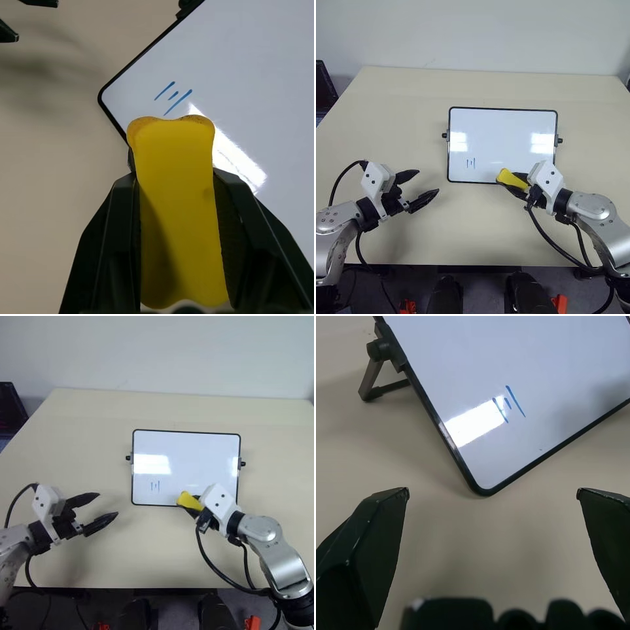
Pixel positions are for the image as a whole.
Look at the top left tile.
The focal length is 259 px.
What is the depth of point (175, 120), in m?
0.095
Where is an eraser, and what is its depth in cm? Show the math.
Location: (176, 209)
Edges: (169, 120), (184, 299)
Span in the image = sqrt((184 - 169)^2 + (299 - 120)^2) = 180 px
Physical span: about 5.9 cm
Distance from the camera = focal length * physical span / span in the image = 259 * 5.9 / 180 = 8.5 cm
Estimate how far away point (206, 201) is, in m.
0.088
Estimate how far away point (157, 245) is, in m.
0.085
